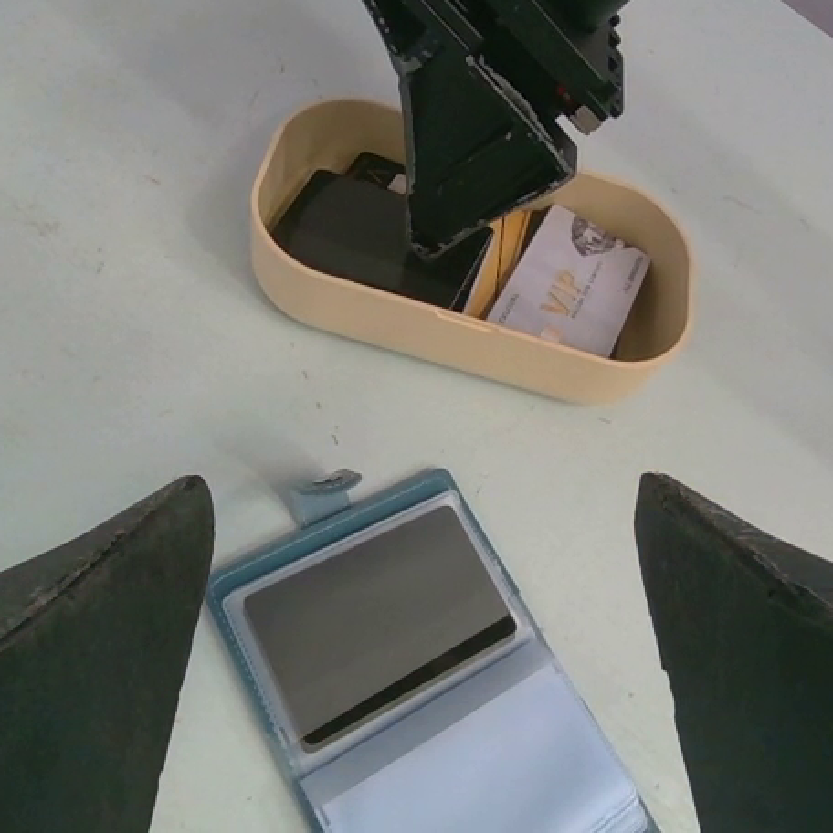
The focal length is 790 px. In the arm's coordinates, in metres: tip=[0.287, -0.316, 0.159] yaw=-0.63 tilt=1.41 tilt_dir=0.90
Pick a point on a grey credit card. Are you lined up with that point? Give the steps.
Grey credit card: pixel (386, 620)
Going straight down, the gripper lands at: (333, 650)
Gap right in the picture: about 0.019 m
Gap up in the picture: about 0.011 m
Picture right, in the arm's axes = (cos(yaw), sin(yaw)) = (cos(-0.63), sin(-0.63)) = (0.808, -0.589)
Picture up, in the arm's axes = (-sin(yaw), cos(yaw)) = (0.589, 0.808)
Move = gap right * picture right + gap up * picture up = 0.019 * (0.808, -0.589) + 0.011 * (0.589, 0.808) = (0.022, -0.002) m
New position = tip + move = (0.287, -0.316) + (0.022, -0.002) = (0.309, -0.318) m
Length of the move = sqrt(0.022^2 + (-0.002)^2) = 0.022 m
Lined up (within 0.02 m)? 0.022 >= 0.02, so no
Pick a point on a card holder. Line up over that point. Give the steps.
Card holder: pixel (234, 596)
Going straight down, the gripper lands at: (333, 650)
Gap right in the picture: about -0.035 m
Gap up in the picture: about 0.017 m
Picture right, in the arm's axes = (cos(yaw), sin(yaw)) = (cos(-0.63), sin(-0.63)) = (0.808, -0.589)
Picture up, in the arm's axes = (-sin(yaw), cos(yaw)) = (0.589, 0.808)
Move = gap right * picture right + gap up * picture up = -0.035 * (0.808, -0.589) + 0.017 * (0.589, 0.808) = (-0.018, 0.034) m
New position = tip + move = (0.287, -0.316) + (-0.018, 0.034) = (0.269, -0.282) m
Length of the move = sqrt((-0.018)^2 + 0.034^2) = 0.038 m
Lined up to begin with (within 0.02 m)? 0.038 >= 0.02, so no
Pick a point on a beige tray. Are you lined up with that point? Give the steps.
Beige tray: pixel (457, 329)
Going straight down, the gripper lands at: (333, 650)
Gap right in the picture: about 0.038 m
Gap up in the picture: about 0.117 m
Picture right, in the arm's axes = (cos(yaw), sin(yaw)) = (cos(-0.63), sin(-0.63)) = (0.808, -0.589)
Picture up, in the arm's axes = (-sin(yaw), cos(yaw)) = (0.589, 0.808)
Move = gap right * picture right + gap up * picture up = 0.038 * (0.808, -0.589) + 0.117 * (0.589, 0.808) = (0.100, 0.072) m
New position = tip + move = (0.287, -0.316) + (0.100, 0.072) = (0.387, -0.244) m
Length of the move = sqrt(0.100^2 + 0.072^2) = 0.123 m
Lined up (within 0.02 m)? 0.123 >= 0.02, so no
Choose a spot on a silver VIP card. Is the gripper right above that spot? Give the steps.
Silver VIP card: pixel (576, 285)
Going straight down, the gripper lands at: (333, 650)
Gap right in the picture: about 0.098 m
Gap up in the picture: about 0.159 m
Picture right, in the arm's axes = (cos(yaw), sin(yaw)) = (cos(-0.63), sin(-0.63)) = (0.808, -0.589)
Picture up, in the arm's axes = (-sin(yaw), cos(yaw)) = (0.589, 0.808)
Move = gap right * picture right + gap up * picture up = 0.098 * (0.808, -0.589) + 0.159 * (0.589, 0.808) = (0.173, 0.071) m
New position = tip + move = (0.287, -0.316) + (0.173, 0.071) = (0.460, -0.245) m
Length of the move = sqrt(0.173^2 + 0.071^2) = 0.187 m
Lined up (within 0.02 m)? 0.187 >= 0.02, so no
